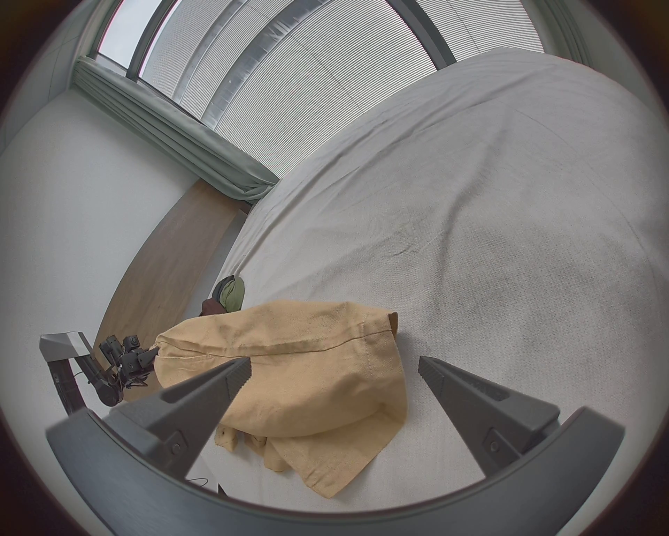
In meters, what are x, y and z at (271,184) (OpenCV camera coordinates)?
(-0.454, -0.614, 1.210)

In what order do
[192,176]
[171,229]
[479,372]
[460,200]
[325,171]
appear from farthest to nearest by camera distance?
1. [192,176]
2. [171,229]
3. [325,171]
4. [460,200]
5. [479,372]

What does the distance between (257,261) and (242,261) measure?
5.60 inches

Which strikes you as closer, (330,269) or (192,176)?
(330,269)

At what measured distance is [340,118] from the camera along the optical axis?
2.926ft

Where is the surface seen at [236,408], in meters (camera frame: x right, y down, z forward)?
(-0.101, 0.145, 0.143)

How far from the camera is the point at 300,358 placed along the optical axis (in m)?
0.16

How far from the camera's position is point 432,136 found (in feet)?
0.91

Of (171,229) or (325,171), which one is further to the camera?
(171,229)

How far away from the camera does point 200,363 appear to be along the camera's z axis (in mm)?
213

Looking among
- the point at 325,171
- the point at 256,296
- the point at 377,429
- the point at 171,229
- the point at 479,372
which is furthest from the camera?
the point at 171,229

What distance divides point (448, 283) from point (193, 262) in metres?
1.21

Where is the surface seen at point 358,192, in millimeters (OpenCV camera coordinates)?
(50, -151, 345)

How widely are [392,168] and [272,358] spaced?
36.3 centimetres

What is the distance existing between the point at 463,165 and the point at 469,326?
21.7 cm

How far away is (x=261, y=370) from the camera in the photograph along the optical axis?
0.17 metres

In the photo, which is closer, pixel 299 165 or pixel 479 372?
pixel 479 372

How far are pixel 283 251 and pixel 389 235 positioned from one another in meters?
0.30

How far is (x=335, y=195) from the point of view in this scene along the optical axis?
41.1 cm

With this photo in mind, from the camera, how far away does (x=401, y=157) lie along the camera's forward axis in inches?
12.22

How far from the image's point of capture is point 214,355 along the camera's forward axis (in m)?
0.21

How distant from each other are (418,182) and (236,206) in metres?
1.35

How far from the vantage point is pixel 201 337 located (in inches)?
9.09
